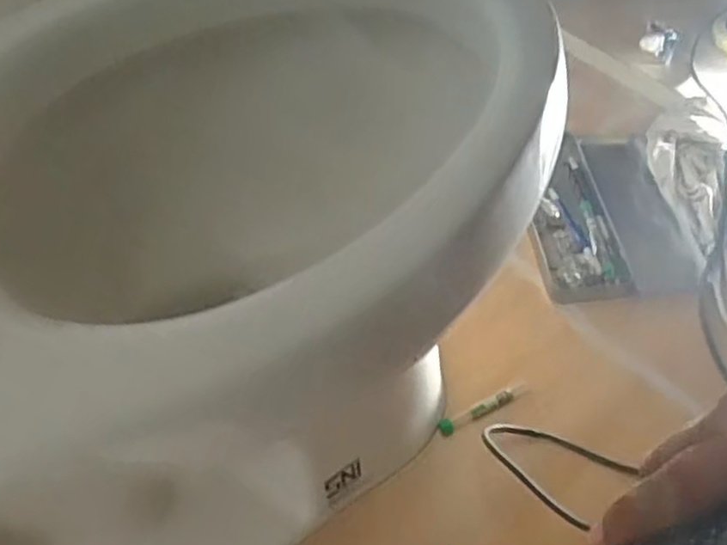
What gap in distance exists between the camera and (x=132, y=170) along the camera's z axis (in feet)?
1.85

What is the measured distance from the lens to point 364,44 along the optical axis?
0.52m

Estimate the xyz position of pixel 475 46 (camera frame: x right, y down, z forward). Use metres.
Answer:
(0.082, -0.165, 0.491)

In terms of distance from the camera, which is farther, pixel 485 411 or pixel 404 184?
pixel 485 411

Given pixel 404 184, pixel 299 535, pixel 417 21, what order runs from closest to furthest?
pixel 417 21
pixel 404 184
pixel 299 535

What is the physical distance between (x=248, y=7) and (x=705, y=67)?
37.7 cm

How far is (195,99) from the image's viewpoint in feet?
1.84

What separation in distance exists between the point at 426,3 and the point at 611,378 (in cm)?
43.9

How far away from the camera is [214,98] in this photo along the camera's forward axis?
56.3cm

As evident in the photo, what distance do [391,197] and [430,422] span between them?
25.4cm

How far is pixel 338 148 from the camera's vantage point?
0.57m

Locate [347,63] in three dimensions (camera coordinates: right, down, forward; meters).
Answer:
(-0.012, -0.165, 0.530)

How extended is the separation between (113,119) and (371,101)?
0.686 feet

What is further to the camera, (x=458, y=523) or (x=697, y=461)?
(x=458, y=523)

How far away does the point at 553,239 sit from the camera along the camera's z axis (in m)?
0.82

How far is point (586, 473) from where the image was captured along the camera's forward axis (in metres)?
0.66

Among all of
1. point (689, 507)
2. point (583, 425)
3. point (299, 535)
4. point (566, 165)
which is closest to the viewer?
point (689, 507)

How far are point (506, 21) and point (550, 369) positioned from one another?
387 mm

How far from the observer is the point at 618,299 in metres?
0.76

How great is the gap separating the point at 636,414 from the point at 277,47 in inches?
19.80

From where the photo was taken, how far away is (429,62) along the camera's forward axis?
20.06 inches

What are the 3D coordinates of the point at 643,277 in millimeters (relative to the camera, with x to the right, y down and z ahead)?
(310, 5, 755)

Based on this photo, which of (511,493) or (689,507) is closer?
(689,507)
